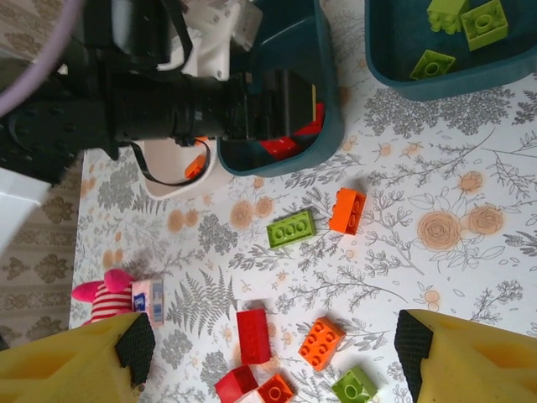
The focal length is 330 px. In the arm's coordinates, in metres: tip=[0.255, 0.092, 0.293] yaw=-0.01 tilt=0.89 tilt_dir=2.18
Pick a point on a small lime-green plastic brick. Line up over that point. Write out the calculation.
Small lime-green plastic brick: at (485, 21)
Where the gripper would land: (442, 293)
Gap right in the picture: about 0.077 m
Gap up in the picture: about 0.255 m
Picture right, in the arm's axes = (cos(yaw), sin(yaw)) = (cos(-0.01), sin(-0.01)) = (1.000, -0.010)
Picture up, in the arm's axes = (-sin(yaw), cos(yaw)) = (0.010, 1.000)
Move = gap right * picture right + gap up * picture up = 0.077 * (1.000, -0.010) + 0.255 * (0.010, 1.000) = (0.080, 0.254) m
Goal = tip + move = (0.255, 0.092) + (0.080, 0.254) = (0.335, 0.346) m
Length of the move = sqrt(0.080^2 + 0.254^2) = 0.266 m
Already lined up (within 0.02 m)? 0.266 >= 0.02, so no
